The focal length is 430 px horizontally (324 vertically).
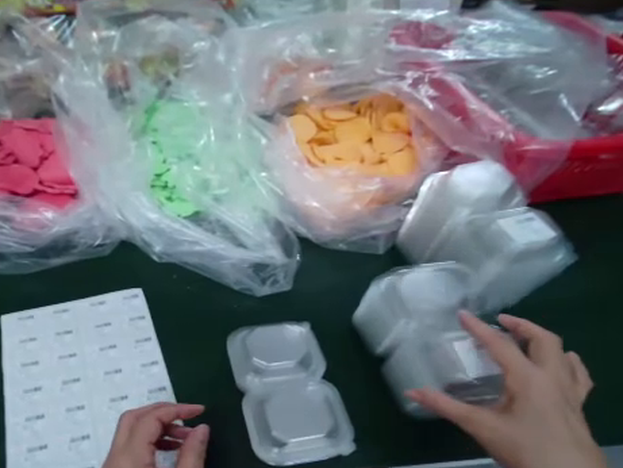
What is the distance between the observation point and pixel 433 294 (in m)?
0.40

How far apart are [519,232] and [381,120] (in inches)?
16.64

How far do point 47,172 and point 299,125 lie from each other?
40.8 centimetres

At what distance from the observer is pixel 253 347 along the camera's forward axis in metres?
0.40

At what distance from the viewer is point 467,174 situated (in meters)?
0.50

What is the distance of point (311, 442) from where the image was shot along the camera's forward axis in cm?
34.0

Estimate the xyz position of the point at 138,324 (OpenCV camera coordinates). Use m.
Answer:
(-0.198, 0.134, 0.460)

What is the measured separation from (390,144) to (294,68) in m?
0.22

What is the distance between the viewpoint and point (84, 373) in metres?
0.40

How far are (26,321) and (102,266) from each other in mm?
133

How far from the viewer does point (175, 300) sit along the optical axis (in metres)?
0.51

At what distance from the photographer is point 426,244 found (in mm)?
556

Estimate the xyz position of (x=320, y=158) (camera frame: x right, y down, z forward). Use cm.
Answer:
(1.0, -14.0, 69.5)

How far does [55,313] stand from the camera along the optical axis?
45.7 cm

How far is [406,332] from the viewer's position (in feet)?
1.29

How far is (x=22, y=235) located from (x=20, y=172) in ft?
0.60

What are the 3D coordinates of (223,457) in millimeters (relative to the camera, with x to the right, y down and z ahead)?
(-86, 297, 377)
